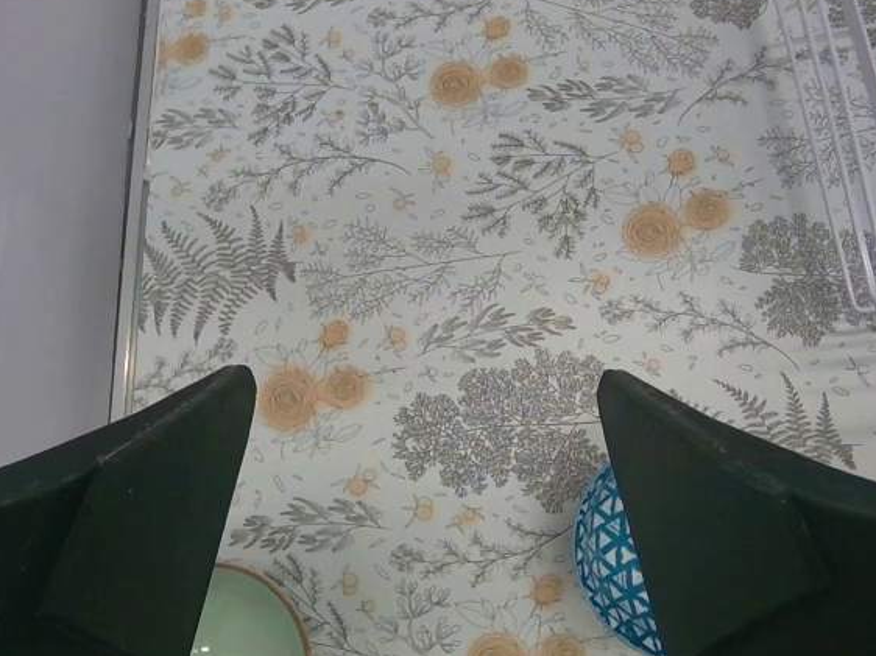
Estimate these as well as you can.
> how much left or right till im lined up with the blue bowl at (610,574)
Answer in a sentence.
The side-to-side move that centers the gripper on the blue bowl is 3.7 in to the right.
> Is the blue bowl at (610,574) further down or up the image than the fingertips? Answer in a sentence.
In the image, the blue bowl at (610,574) appears further down.
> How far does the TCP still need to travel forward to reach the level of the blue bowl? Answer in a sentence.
The approach-axis offset between the TCP and the blue bowl is 0.5 in.
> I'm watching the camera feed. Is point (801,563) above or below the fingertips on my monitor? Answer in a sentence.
In the image, point (801,563) is below the fingertips.
